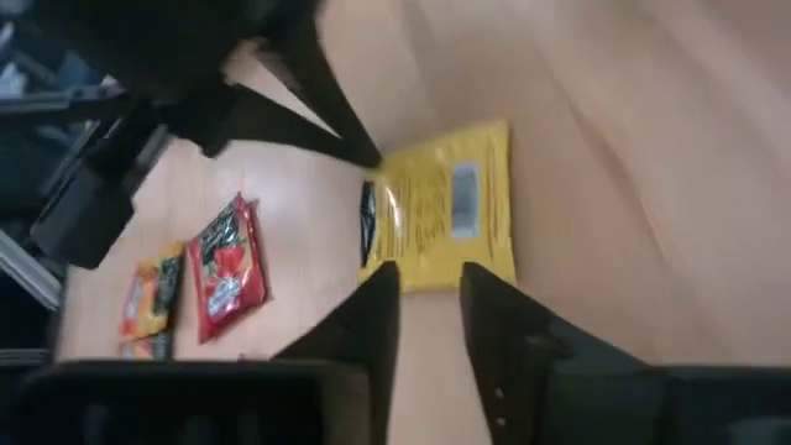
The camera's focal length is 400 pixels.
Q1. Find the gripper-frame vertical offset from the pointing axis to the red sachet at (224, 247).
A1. Go 0.050m down.

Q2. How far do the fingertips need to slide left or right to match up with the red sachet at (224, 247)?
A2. Estimate: 0.119m left.

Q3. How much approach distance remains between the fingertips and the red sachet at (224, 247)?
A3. Approximately 0.135m.

